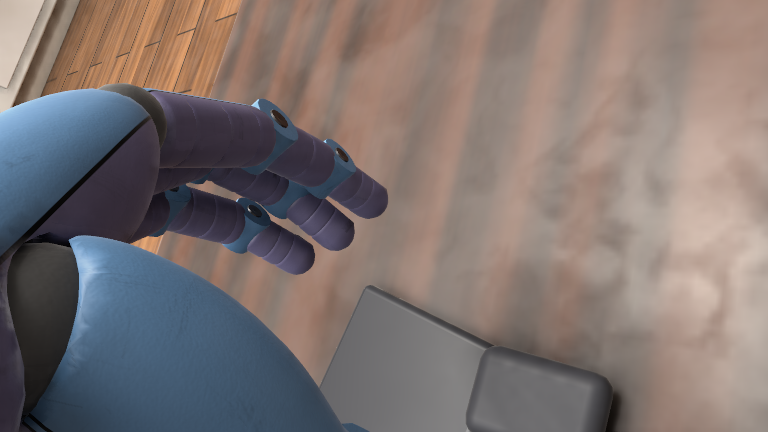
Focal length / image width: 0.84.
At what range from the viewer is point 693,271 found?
0.23m

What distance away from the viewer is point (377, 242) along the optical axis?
0.33 meters

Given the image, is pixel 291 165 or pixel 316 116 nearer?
pixel 291 165

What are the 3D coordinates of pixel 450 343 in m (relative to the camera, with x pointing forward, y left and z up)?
(0.271, -0.028, -0.053)

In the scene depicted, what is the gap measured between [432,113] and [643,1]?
0.367 ft

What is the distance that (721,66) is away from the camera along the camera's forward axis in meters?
0.25

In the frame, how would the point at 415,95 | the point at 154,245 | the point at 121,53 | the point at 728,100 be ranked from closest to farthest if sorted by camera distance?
the point at 728,100 < the point at 415,95 < the point at 154,245 < the point at 121,53

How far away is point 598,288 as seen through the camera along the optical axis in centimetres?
24.7

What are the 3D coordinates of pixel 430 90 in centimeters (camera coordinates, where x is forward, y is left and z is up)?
(34.6, -2.5, 6.7)

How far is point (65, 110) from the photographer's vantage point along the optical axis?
0.349 ft

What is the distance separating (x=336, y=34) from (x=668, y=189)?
251 millimetres

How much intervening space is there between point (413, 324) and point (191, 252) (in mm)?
214

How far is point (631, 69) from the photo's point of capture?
10.67 inches

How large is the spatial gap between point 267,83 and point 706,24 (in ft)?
0.95

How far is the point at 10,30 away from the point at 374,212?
2.42 meters

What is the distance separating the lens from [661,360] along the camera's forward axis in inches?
8.78

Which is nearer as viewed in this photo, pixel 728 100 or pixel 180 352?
pixel 180 352

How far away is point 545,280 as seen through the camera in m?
0.26

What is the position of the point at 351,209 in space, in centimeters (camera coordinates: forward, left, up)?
(22.2, 1.1, 0.2)

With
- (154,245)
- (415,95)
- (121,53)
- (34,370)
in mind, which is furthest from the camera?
(121,53)

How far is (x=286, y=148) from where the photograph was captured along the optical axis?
18.4 centimetres

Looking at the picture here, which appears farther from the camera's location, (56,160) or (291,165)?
(291,165)

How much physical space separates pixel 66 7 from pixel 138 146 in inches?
104.09
